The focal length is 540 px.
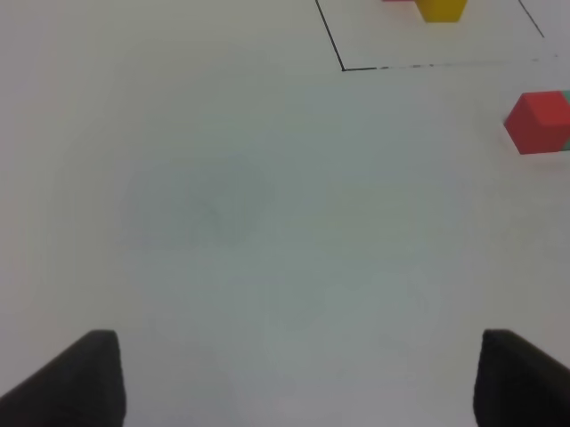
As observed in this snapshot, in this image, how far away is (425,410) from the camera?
348mm

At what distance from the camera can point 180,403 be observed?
1.106 ft

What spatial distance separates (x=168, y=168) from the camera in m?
0.442

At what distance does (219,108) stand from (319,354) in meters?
0.238

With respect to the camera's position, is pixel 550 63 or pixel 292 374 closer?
pixel 292 374

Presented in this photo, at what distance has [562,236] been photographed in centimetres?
43.8

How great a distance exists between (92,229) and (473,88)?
14.75 inches

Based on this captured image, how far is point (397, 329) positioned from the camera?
1.242ft

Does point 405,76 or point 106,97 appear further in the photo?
point 405,76

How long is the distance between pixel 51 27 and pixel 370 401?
0.448m

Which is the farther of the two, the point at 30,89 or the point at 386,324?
the point at 30,89

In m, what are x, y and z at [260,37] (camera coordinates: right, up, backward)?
(-0.023, 0.174, -0.547)

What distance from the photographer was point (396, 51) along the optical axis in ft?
1.816

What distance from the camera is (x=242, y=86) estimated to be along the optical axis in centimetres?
50.5

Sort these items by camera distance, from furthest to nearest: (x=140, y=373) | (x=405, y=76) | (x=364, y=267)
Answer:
(x=405, y=76) → (x=364, y=267) → (x=140, y=373)

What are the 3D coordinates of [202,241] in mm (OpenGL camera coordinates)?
(-61, -23, -406)

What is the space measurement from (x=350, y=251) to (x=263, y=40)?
25.2 centimetres

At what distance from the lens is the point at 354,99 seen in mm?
508

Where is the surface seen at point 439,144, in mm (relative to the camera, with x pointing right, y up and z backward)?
(139, 59, -484)

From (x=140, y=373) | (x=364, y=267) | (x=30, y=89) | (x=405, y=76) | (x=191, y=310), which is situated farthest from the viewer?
(x=405, y=76)

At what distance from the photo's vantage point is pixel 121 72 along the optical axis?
502mm

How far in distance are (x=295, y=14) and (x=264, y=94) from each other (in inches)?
4.93

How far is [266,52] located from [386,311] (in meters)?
0.287
